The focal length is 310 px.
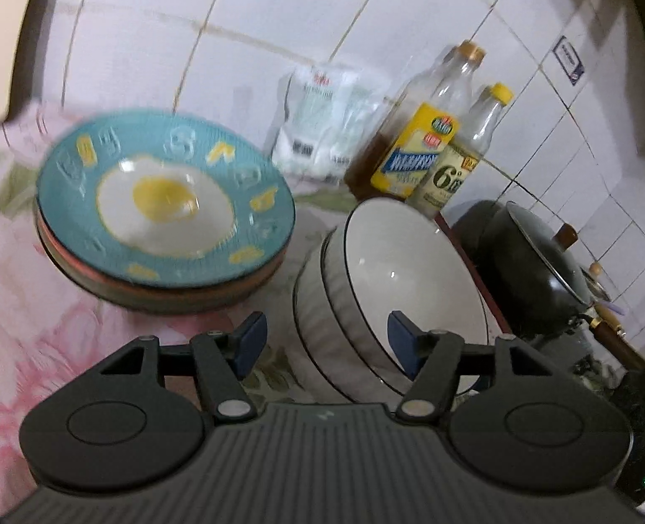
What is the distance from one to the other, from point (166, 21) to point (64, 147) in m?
0.177

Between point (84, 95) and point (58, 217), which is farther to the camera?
point (84, 95)

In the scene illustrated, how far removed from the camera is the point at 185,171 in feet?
0.817

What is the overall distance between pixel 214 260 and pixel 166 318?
1.97 inches

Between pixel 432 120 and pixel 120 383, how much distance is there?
38.2cm

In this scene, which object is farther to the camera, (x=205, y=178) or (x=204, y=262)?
(x=205, y=178)

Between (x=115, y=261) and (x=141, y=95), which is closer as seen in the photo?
(x=115, y=261)

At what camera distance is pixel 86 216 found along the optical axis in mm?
165

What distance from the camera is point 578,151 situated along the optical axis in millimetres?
522

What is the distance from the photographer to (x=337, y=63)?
0.314 m

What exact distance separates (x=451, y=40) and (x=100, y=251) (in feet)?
1.438

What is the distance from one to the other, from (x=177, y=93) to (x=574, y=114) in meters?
0.712

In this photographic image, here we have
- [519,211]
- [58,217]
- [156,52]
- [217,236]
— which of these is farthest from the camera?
[519,211]

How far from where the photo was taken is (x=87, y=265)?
0.419 ft

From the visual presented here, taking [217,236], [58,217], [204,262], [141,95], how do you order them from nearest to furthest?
[58,217] → [204,262] → [217,236] → [141,95]

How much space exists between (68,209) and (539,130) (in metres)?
0.687

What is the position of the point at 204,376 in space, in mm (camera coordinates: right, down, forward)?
(-32, 31, 77)

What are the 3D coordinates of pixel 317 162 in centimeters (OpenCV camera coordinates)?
(-0.6, -11.4, 35.1)

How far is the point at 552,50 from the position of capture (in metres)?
0.319

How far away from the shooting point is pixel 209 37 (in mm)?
252

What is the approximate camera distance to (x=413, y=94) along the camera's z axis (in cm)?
34.3

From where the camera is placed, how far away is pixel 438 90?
1.046ft

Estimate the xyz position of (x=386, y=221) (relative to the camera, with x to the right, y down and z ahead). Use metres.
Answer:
(0.041, -0.026, 0.198)
